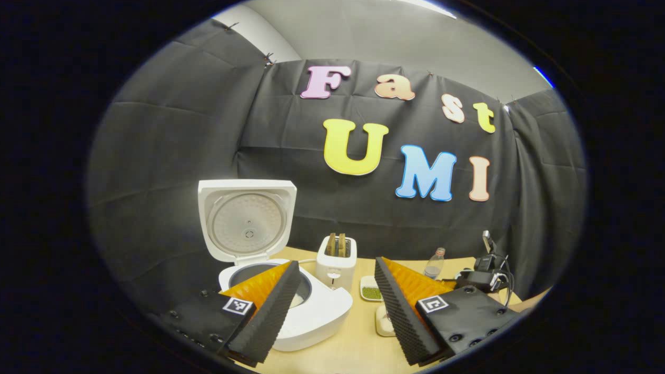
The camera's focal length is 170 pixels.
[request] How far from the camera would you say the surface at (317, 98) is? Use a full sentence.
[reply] Relative to the camera, the surface at (317, 98) sits at a depth of 915 millimetres.
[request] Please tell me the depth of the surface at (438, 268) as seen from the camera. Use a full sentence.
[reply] The surface at (438, 268) has a depth from the camera of 438 millimetres.
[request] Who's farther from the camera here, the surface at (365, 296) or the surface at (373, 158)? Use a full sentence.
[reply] In this photo, of the surface at (365, 296) and the surface at (373, 158), the more distant one is the surface at (373, 158).
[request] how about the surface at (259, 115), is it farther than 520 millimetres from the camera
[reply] Yes
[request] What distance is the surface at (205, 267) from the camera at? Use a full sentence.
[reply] The distance from the camera to the surface at (205, 267) is 632 millimetres.
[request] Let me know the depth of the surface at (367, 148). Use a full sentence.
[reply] The surface at (367, 148) lies at roughly 895 millimetres from the camera.
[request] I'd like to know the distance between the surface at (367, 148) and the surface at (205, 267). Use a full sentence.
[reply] Between the surface at (367, 148) and the surface at (205, 267), the distance is 1212 millimetres.
